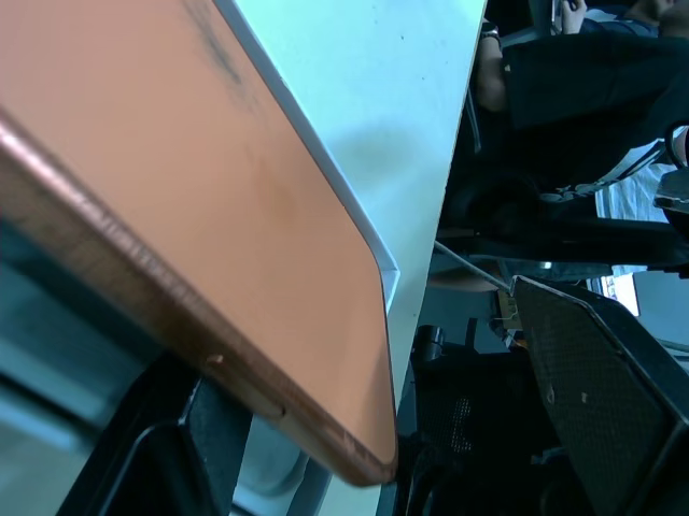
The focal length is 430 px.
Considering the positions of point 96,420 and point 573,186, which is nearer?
point 96,420

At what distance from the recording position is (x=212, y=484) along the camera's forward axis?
0.208 feet

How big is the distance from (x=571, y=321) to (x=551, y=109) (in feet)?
2.99

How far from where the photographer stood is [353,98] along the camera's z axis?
209 millimetres

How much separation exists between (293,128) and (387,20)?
0.14 m

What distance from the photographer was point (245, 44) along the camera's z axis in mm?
142

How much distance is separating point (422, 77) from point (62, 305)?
10.40 inches

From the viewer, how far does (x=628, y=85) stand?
32.06 inches

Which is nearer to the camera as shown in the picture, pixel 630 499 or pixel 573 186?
pixel 630 499

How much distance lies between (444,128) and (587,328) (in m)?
0.26

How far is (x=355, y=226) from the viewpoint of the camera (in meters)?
0.19

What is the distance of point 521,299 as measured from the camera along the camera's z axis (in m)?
0.10

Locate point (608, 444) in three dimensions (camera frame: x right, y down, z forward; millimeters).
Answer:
(42, 29, 66)

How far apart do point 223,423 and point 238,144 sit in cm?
6.5

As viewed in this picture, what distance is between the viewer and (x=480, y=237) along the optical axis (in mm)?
1105

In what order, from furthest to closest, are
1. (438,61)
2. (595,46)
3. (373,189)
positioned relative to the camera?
(595,46) → (438,61) → (373,189)

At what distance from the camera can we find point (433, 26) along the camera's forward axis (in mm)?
303

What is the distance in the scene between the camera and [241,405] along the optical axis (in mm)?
69

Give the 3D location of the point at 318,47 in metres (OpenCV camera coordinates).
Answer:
(-0.011, -0.094, 0.187)

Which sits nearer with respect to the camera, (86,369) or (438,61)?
(86,369)

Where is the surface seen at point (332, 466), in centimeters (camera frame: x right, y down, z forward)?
(-0.2, 3.6, 7.3)

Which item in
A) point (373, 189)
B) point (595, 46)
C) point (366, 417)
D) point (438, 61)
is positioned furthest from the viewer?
point (595, 46)

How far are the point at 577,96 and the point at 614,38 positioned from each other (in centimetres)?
12.7
